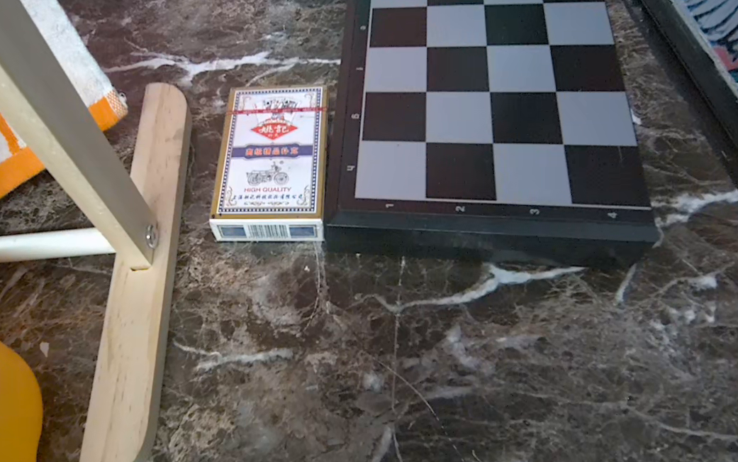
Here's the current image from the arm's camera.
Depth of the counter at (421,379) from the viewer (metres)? Approximately 0.221 metres.
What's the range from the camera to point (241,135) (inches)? 10.3 inches or so.
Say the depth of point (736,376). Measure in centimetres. 23.0 centimetres or so.
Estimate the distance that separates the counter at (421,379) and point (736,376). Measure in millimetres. Looks like 131 millimetres.
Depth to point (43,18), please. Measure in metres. Close to 0.224 metres.
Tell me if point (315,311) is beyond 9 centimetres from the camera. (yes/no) yes
